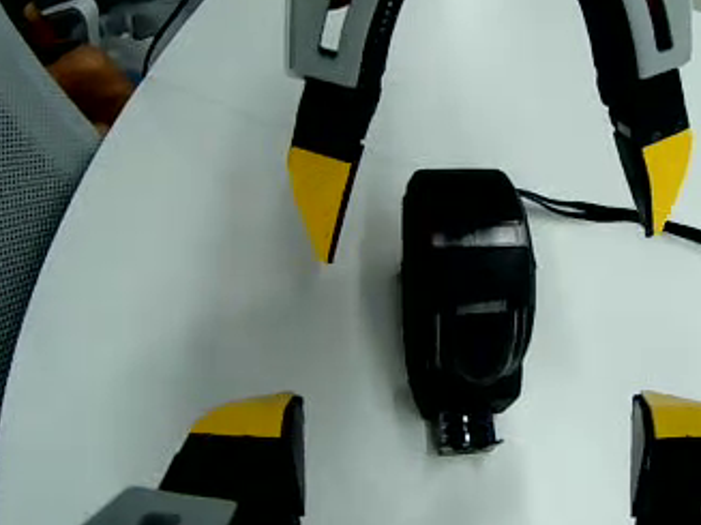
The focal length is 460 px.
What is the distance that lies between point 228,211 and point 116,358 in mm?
109

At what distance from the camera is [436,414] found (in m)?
0.18

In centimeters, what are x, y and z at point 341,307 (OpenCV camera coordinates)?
(-0.5, 2.2, 22.5)

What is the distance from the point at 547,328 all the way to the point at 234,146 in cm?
22.3

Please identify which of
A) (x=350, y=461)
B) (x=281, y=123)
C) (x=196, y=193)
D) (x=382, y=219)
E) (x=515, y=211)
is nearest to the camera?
(x=515, y=211)

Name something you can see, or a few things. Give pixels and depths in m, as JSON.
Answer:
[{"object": "tape measure", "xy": [468, 303], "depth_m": 0.139}]

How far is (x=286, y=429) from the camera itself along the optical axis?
9.8 cm

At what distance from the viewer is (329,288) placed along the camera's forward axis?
23.1cm

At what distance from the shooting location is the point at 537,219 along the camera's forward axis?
0.790 feet

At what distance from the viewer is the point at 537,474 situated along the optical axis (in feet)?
0.56

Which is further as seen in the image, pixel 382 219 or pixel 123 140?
pixel 123 140

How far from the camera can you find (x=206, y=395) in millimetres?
205

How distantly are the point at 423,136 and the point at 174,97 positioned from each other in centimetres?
20.5

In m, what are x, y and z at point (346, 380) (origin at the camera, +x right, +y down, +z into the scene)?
(-0.004, 0.054, 0.205)

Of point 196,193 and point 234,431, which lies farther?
point 196,193

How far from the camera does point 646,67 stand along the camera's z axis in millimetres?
109

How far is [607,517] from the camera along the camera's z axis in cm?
15.3

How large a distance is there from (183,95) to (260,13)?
135 mm
